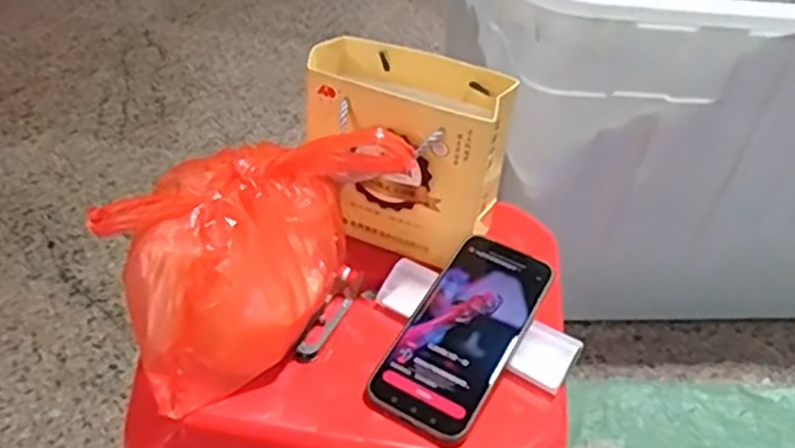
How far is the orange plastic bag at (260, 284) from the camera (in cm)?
53.2
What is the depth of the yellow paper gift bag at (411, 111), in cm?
61.2
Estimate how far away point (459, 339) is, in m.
0.529
